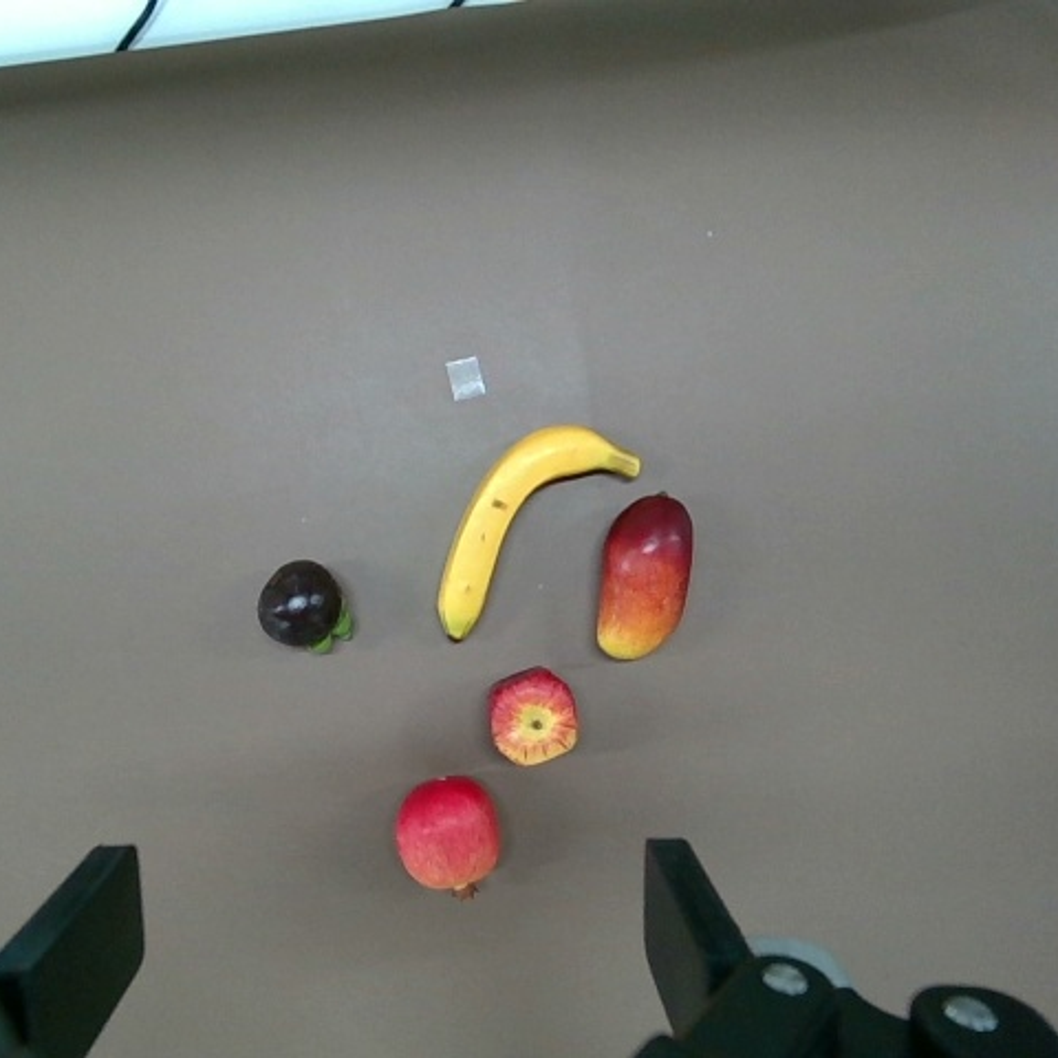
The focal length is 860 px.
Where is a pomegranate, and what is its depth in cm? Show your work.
Pixel: (448, 821)
Opposite edges: (448, 776), (448, 889)
Size in pixels = 889 - 776 = 113 px
Real size: about 7.8 cm
Distance = focal length * real size / size in pixels = 860 * 7.8 / 113 = 59.4 cm
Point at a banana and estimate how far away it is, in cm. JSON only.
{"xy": [556, 452], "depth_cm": 62.1}
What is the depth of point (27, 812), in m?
0.664
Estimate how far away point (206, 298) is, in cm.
65.2
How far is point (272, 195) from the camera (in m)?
0.649
